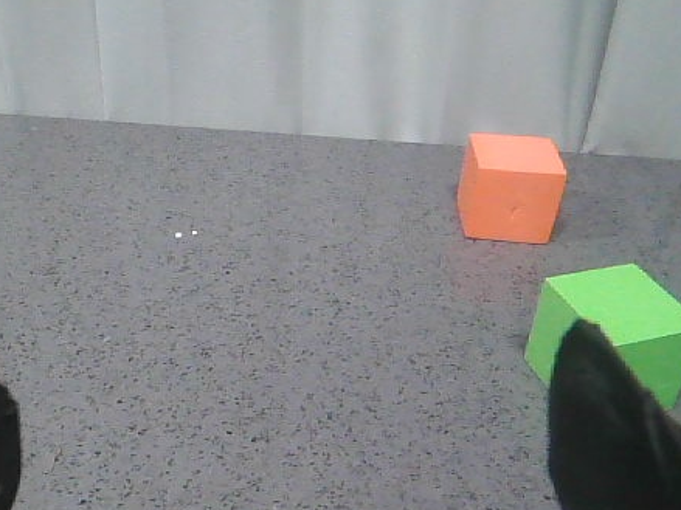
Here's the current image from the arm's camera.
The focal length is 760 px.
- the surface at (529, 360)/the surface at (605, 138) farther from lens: surface at (605, 138)
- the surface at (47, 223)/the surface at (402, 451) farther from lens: surface at (47, 223)
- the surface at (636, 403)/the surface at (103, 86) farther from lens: surface at (103, 86)
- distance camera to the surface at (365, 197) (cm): 62.1
